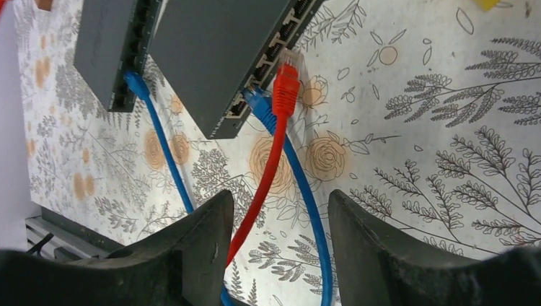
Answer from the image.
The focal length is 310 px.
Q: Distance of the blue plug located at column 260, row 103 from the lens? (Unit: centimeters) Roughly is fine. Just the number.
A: 19
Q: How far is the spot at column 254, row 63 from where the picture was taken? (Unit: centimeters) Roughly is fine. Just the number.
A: 18
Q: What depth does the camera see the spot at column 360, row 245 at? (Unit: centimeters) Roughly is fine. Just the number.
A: 9
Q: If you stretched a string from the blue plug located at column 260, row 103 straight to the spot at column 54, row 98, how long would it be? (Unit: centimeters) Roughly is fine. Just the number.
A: 43
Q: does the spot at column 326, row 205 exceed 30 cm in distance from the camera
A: no
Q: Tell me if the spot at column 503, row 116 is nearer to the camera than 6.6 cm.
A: no
